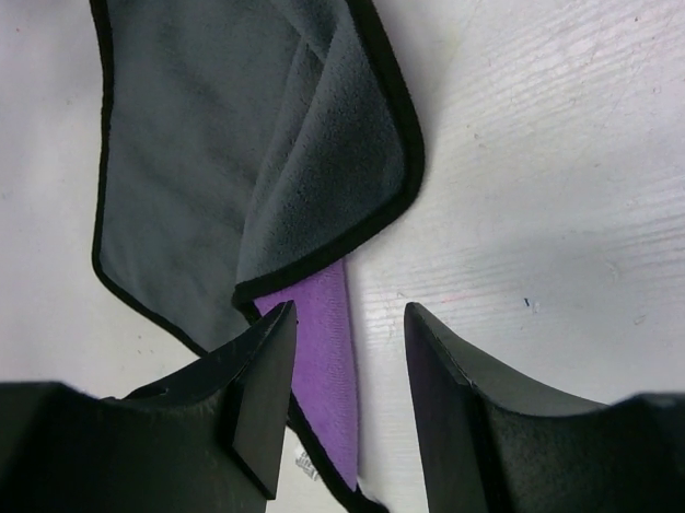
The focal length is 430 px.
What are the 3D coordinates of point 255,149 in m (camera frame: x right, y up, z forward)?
(-0.049, 0.060, 0.244)

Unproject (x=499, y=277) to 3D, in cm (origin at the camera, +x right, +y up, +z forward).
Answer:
(7.2, -1.0, 19.4)

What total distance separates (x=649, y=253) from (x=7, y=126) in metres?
0.47

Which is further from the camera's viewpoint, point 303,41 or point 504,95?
point 303,41

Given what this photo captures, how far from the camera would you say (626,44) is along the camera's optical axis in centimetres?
15.0

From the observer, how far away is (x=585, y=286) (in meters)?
0.18

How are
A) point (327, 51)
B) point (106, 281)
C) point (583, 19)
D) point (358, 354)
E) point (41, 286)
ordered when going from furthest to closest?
point (41, 286) > point (106, 281) > point (358, 354) > point (327, 51) > point (583, 19)

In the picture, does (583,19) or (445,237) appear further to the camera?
(445,237)

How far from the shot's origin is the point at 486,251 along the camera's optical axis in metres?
0.19

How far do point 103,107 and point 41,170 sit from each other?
11.7 centimetres

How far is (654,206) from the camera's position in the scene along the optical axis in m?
0.16

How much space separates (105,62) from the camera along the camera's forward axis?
28.3 centimetres

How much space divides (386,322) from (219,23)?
18.6cm

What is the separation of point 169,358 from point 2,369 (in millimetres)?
340

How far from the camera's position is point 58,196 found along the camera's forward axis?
0.36 meters

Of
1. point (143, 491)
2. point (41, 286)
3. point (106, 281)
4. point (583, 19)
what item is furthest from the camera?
point (41, 286)

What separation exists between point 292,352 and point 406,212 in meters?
0.10

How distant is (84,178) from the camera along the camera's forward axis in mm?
339

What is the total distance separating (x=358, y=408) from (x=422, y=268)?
10.2 centimetres

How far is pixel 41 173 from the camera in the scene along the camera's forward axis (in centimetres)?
36.9

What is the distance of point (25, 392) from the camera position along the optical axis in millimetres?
34

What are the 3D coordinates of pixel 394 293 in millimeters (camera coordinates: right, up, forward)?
(27, -19, 225)

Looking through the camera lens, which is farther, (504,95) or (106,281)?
(106,281)
